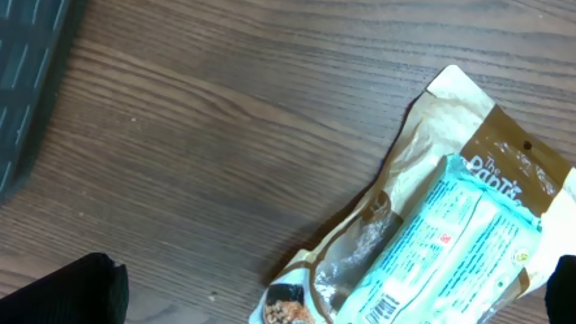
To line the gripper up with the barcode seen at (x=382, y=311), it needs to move 0.037 m to the right.
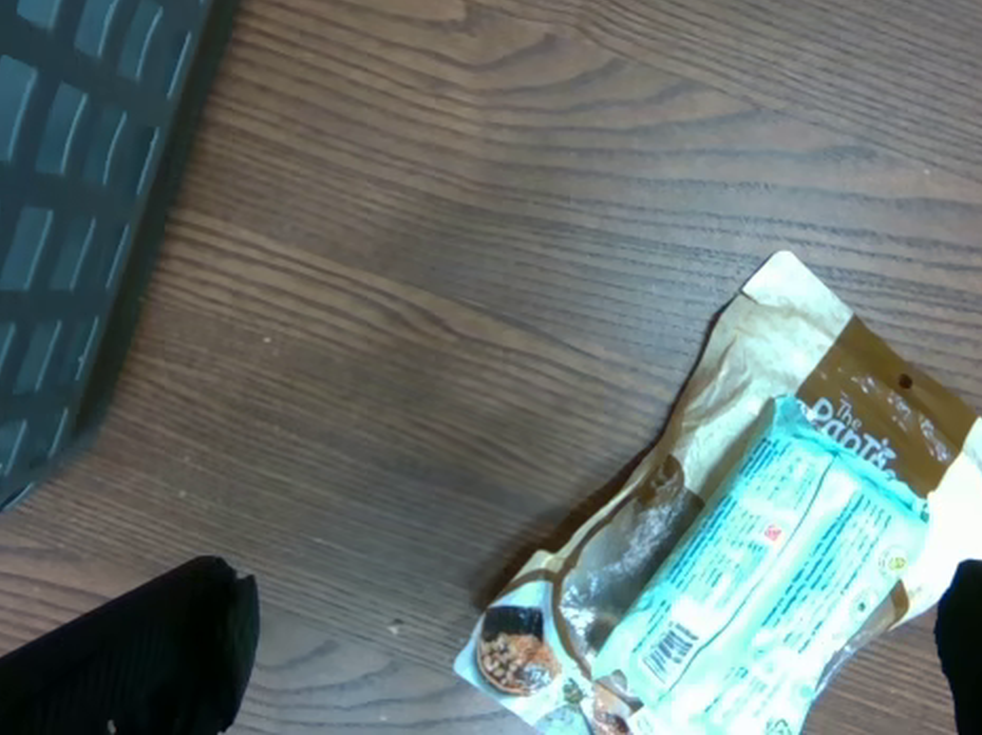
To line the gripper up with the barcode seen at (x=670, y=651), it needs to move 0.037 m to the right.
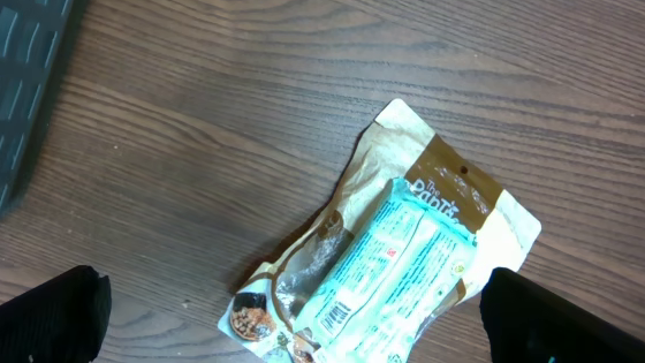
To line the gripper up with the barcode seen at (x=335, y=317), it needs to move 0.037 m to the right.
